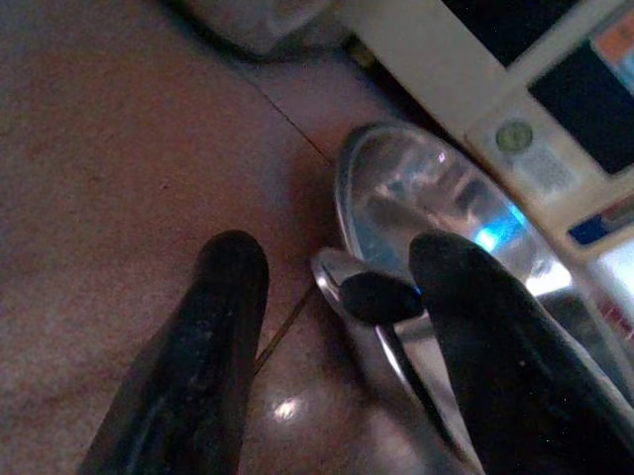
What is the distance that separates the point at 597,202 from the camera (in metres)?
0.231

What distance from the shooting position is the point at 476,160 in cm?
24.7

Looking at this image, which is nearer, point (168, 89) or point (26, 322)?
point (26, 322)

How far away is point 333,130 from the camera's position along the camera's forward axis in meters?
0.194

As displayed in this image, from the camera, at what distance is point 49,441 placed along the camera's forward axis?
7.3 cm

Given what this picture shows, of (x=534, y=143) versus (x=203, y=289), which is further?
(x=534, y=143)

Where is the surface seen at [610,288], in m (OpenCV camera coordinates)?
(0.256, 0.044, 0.341)

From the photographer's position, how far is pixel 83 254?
95mm

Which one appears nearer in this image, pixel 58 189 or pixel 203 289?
pixel 203 289

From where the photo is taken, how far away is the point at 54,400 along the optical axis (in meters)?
0.077

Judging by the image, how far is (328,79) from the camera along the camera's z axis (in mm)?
219

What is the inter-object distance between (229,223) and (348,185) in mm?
43

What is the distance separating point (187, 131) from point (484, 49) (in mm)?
167

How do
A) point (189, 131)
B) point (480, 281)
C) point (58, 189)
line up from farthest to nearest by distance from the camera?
point (189, 131), point (58, 189), point (480, 281)

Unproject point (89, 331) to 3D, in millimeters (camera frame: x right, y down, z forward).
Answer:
(-50, 21, 87)

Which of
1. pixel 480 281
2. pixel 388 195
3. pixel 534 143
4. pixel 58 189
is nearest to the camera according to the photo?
pixel 480 281

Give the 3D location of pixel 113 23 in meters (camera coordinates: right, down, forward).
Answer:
(-0.075, -0.079, 0.143)

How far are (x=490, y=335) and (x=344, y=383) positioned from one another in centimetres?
6.0

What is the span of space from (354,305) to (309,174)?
7.5 centimetres

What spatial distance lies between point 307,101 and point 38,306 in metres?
0.148

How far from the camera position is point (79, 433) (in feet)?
0.250

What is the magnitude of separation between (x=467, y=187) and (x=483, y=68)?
0.069 m

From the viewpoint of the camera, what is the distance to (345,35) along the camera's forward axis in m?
0.212
